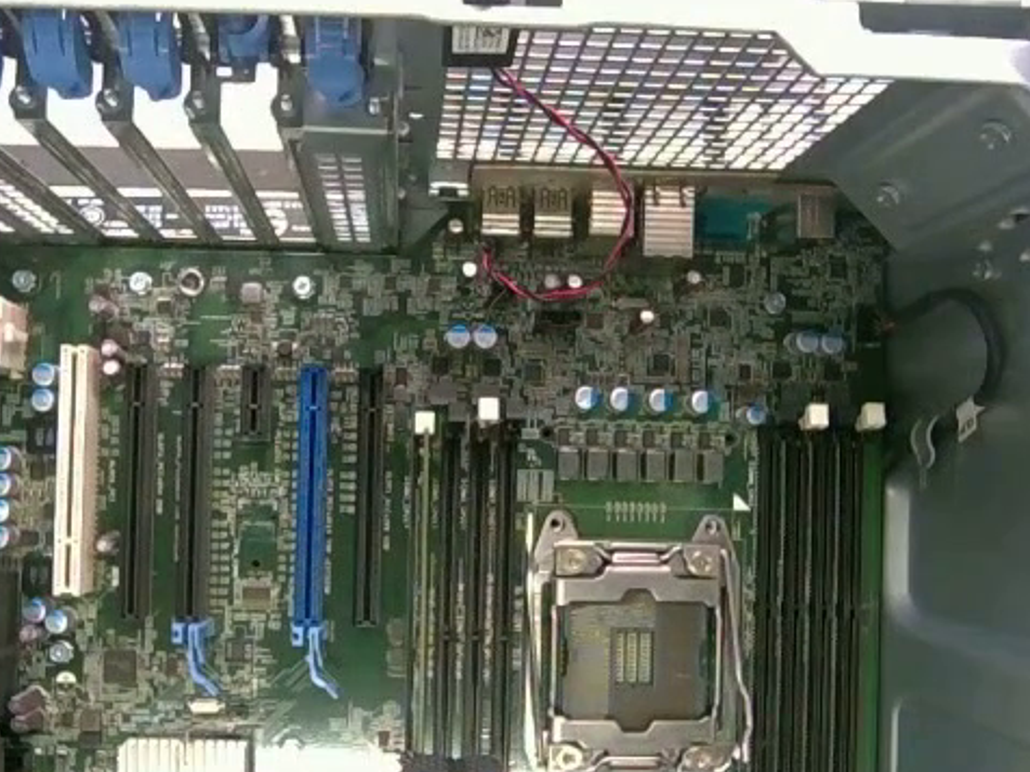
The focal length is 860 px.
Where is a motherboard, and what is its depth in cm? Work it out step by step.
Position in the image: (353, 520)
Endpoints: (21, 574), (877, 558)
Size in pixels = √((877 − 21)² + (574 − 558)²) = 856 px
Physical size ≈ 31.2 cm
Distance from the camera = focal length × physical size ÷ size in pixels = 860 × 31.2 ÷ 856 = 31.3 cm
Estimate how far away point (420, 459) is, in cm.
31.0
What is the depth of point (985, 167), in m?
0.213
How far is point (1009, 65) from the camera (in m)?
0.178
